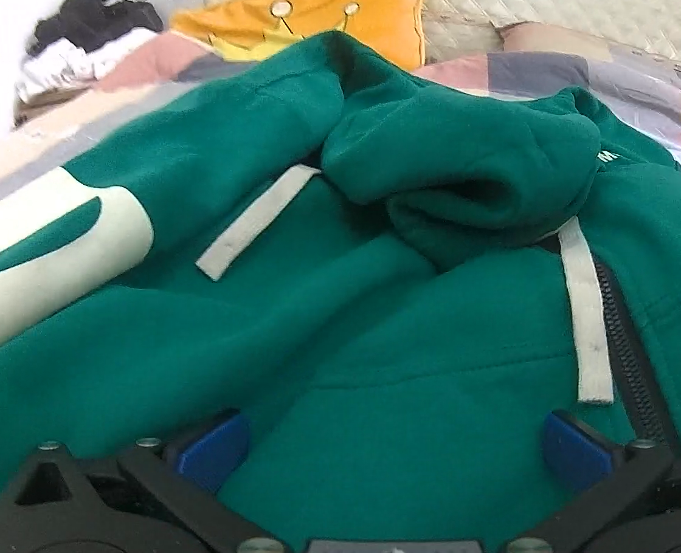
Depth of the large green hoodie @ [397, 353] from the viewer in cm? Round it. Answer in JSON.
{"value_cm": 16}

What's the distance from my viewpoint to the zipper @ [635, 353] in cm? Round it. Answer in JSON.
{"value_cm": 14}

Roughly how far is the large green hoodie @ [397, 353] from the zipper @ [635, 353] in the actual scene in cm? Round it. Answer in JSON.
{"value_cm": 9}

please estimate depth for the orange pillow @ [337, 7]
Measure in cm. Round it. Answer in JSON.
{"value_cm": 84}

How far is the spot at pixel [422, 370] from where the picture was taken in cm? Round it. Answer in JSON.
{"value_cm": 16}

In this image, is the spot at pixel [469, 268] over 30 cm away from the camera? Answer in JSON.
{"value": false}

What distance separates the orange pillow @ [337, 7] from the spot at pixel [367, 81] in cm? Round it. Answer in JSON.
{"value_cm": 59}

Can you tell if the spot at pixel [367, 81] is closer to the camera than the spot at pixel [612, 380]? Answer in JSON.
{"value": false}

